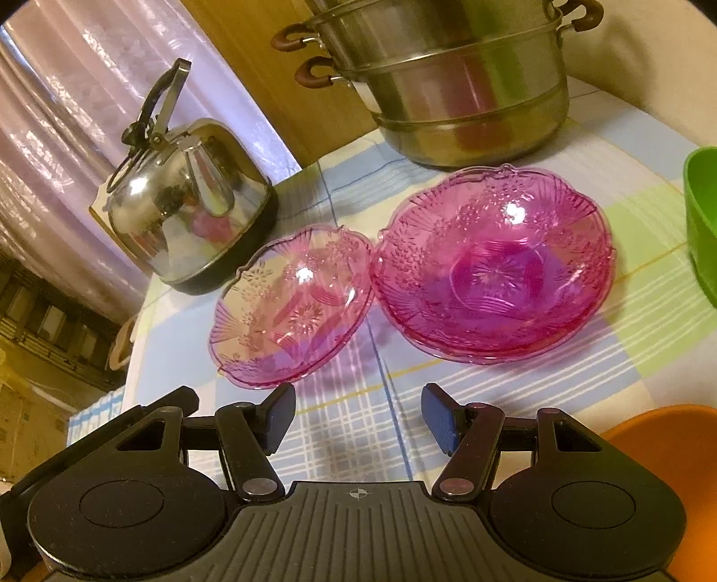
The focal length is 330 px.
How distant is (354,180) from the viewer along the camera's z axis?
1.397ft

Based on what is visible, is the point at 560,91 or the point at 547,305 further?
the point at 560,91

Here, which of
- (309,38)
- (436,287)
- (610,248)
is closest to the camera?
(610,248)

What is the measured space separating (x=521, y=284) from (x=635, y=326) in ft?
0.310

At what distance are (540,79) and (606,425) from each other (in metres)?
0.305

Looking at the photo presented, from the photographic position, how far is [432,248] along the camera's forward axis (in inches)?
10.74

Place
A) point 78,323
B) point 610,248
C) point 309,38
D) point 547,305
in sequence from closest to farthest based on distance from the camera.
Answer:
point 610,248, point 547,305, point 309,38, point 78,323

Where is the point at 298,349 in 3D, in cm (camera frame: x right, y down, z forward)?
(-5.4, 3.6, 30.5)

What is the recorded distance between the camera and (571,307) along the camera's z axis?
17.7 centimetres

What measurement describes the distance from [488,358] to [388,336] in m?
0.105

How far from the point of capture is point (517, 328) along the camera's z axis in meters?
0.201

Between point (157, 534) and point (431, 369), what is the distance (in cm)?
21.3

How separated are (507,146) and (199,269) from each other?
15.39 inches

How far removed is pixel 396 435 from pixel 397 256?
135 mm

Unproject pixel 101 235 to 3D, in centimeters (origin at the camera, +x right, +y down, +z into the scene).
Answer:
(-125.9, -37.1, 127.2)

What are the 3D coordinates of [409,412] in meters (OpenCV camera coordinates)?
(0.037, 0.071, 0.223)

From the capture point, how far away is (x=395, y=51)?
0.233 metres

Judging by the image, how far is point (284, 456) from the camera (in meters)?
0.246

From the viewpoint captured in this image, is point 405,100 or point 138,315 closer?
point 405,100

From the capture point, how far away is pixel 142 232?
0.349 m

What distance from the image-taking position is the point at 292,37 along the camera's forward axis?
31.7 centimetres

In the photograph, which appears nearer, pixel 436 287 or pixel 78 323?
pixel 436 287

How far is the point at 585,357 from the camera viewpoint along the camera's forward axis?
0.600ft
